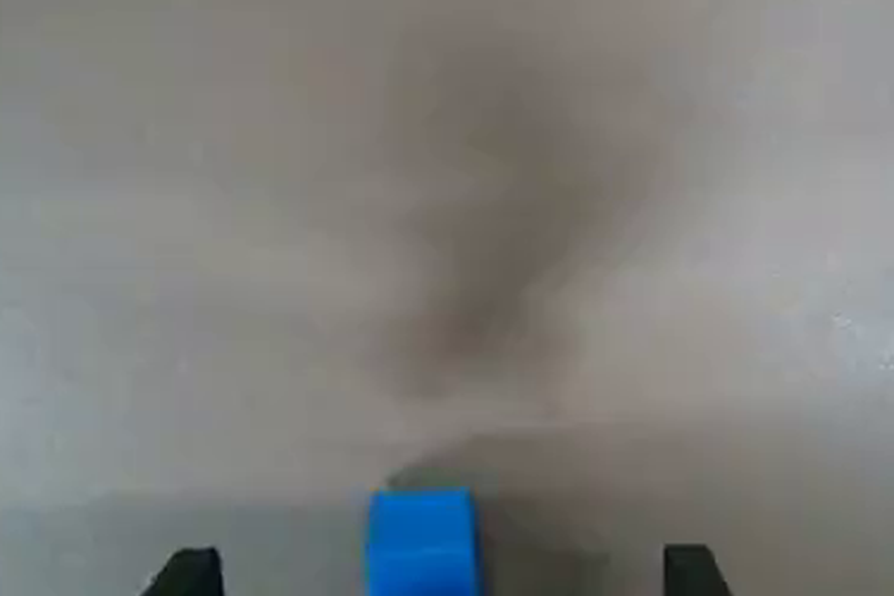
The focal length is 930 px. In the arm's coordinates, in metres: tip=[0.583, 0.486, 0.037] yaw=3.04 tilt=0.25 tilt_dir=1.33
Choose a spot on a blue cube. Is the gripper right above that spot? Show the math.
Blue cube: at (423, 585)
Going straight down, the gripper lands at: (450, 565)
Gap right in the image: about -0.005 m
Gap up in the image: about -0.001 m
Image right, in the arm's axes = (cos(yaw), sin(yaw)) = (cos(3.04), sin(3.04)) = (-0.995, 0.101)
Image up, in the arm's axes = (-sin(yaw), cos(yaw)) = (-0.101, -0.995)
Move = gap right * image right + gap up * image up = -0.005 * (-0.995, 0.101) + (-0.001) * (-0.101, -0.995) = (0.005, 0.000) m
New position = tip + move = (0.583, 0.486) + (0.005, 0.000) = (0.588, 0.486) m
Distance to move = sqrt(0.005^2 + 0.000^2) = 0.005 m
Lined up (within 0.02 m)? 0.005 < 0.02, so yes
